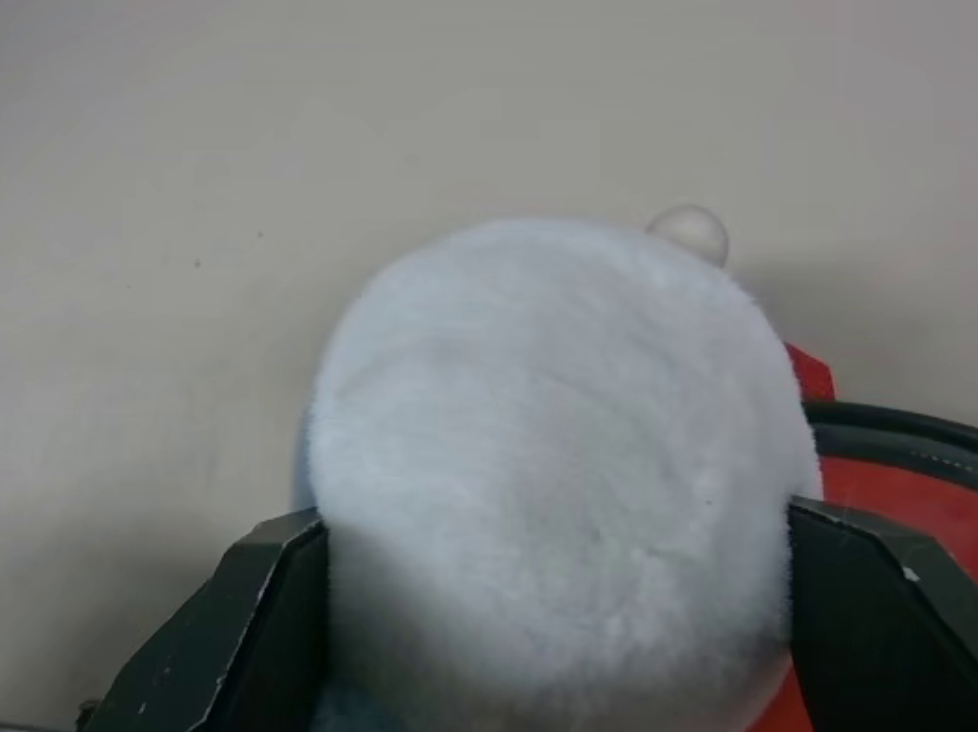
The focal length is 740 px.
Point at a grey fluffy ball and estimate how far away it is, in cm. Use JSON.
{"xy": [557, 483], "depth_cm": 8.1}
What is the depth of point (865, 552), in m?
0.075
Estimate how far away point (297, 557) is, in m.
0.079
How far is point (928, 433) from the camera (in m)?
0.130
